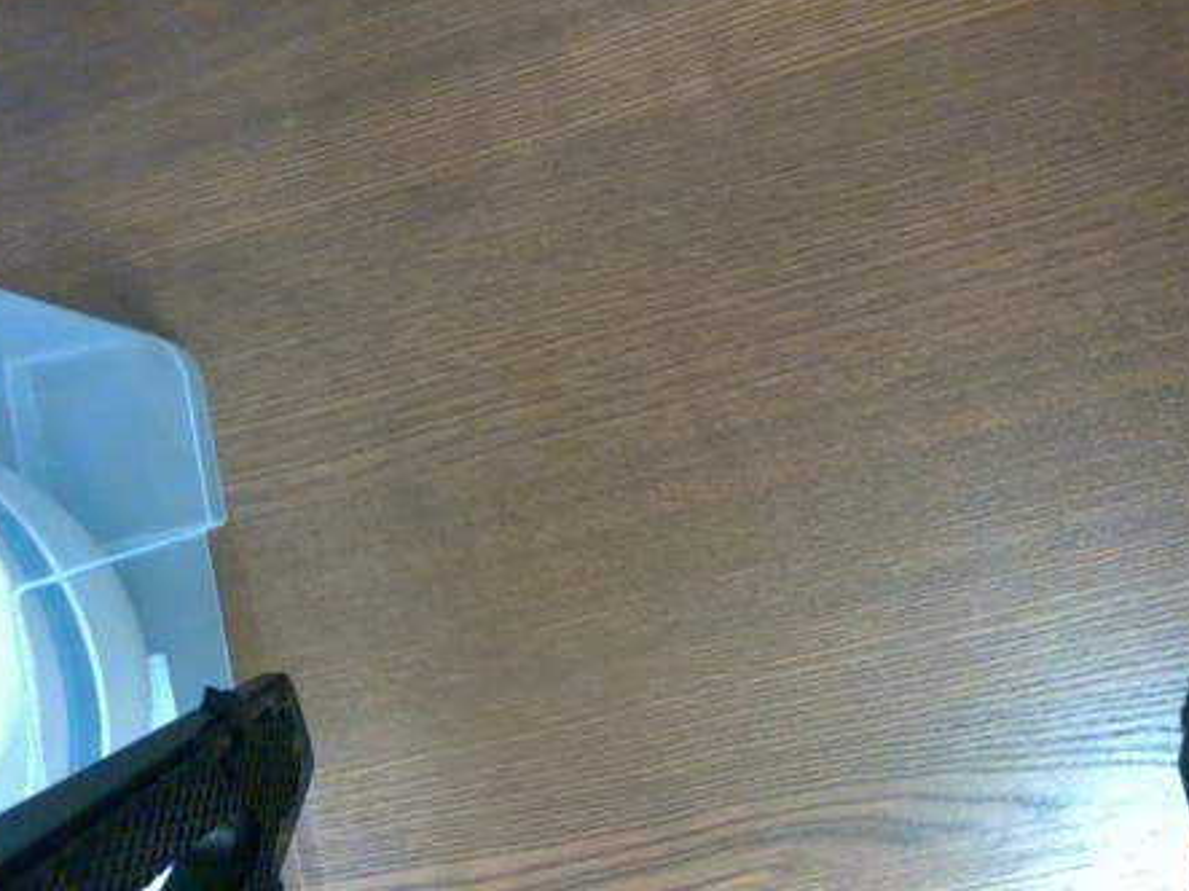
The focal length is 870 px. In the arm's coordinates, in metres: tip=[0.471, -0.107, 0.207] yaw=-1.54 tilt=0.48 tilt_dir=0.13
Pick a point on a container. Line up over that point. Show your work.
Container: at (49, 503)
Going straight down, the gripper lands at: (757, 533)
Gap right in the picture ≈ -0.245 m
Gap up in the picture ≈ 0.010 m
Picture right, in the arm's axes = (cos(yaw), sin(yaw)) = (cos(-1.54), sin(-1.54)) = (0.031, -1.000)
Picture up, in the arm's axes = (-sin(yaw), cos(yaw)) = (1.000, 0.031)
Move = gap right × picture right + gap up × picture up = -0.245 × (0.031, -1.000) + 0.010 × (1.000, 0.031) = (0.002, 0.245) m
Target = tip + move = (0.471, -0.107) + (0.002, 0.245) = (0.473, 0.138) m
Distance to move = √(0.002² + 0.245²) = 0.245 m
Lined up before moving (within 0.02 m)? 0.245 ≥ 0.02, so no
